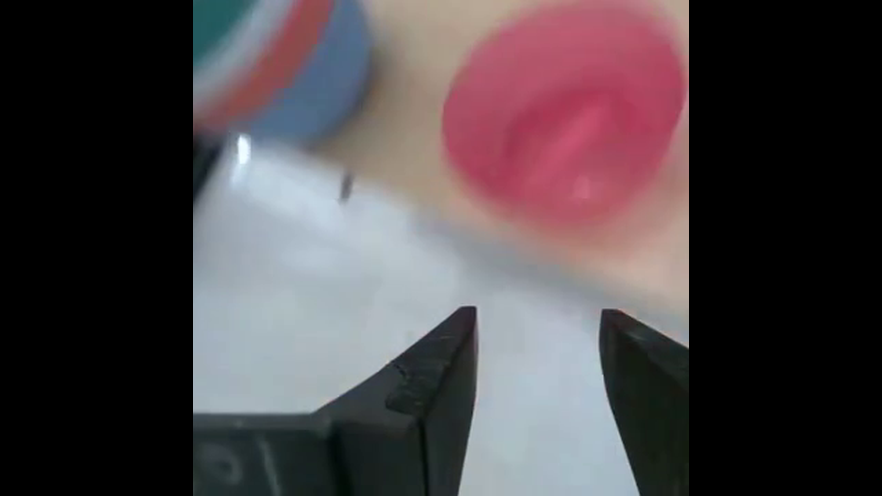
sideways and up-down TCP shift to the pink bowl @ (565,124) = 2.4 centimeters right, then 3.5 centimeters up
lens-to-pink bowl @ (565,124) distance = 24.0 centimeters
